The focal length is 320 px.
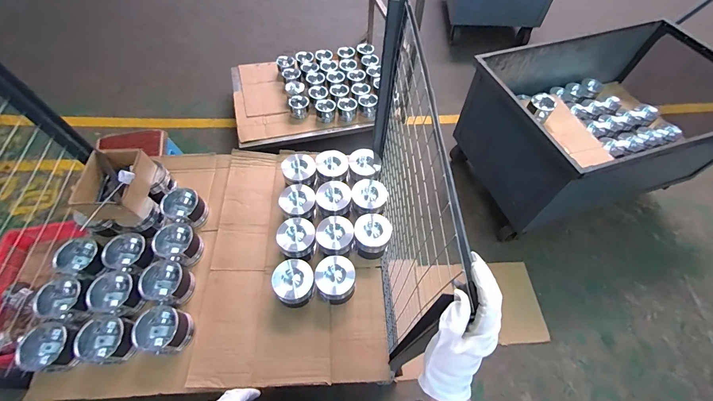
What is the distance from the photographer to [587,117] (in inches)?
65.16

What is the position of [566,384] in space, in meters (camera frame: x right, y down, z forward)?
(0.899, 0.787, 1.353)

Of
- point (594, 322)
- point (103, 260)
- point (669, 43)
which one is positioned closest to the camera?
point (103, 260)

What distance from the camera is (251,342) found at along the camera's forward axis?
880mm

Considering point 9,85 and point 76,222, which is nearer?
point 9,85

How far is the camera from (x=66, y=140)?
0.993 meters

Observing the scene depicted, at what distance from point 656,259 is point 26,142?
2.592 meters

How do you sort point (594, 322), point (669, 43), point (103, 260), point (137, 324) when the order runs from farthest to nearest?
1. point (669, 43)
2. point (594, 322)
3. point (103, 260)
4. point (137, 324)

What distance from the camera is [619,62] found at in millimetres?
1807

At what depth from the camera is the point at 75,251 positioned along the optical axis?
3.126 feet

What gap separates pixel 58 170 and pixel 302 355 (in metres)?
0.945

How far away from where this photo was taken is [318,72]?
2.041 meters

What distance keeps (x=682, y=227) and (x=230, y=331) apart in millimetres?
2442

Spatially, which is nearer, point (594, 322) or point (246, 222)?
point (246, 222)

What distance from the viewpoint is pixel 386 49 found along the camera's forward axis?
83.1 centimetres

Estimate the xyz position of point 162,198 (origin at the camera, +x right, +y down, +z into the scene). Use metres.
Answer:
(-0.630, -0.006, 1.025)

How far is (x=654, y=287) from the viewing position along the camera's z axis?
1.570 metres

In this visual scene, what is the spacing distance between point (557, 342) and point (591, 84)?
1423 millimetres

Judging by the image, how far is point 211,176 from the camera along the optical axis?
116.0 centimetres

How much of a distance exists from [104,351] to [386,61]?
1.058 metres

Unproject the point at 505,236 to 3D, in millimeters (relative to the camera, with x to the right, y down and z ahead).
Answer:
(780, 190, 1655)

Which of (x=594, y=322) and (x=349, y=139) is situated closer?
(x=594, y=322)

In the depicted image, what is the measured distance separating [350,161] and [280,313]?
540 millimetres
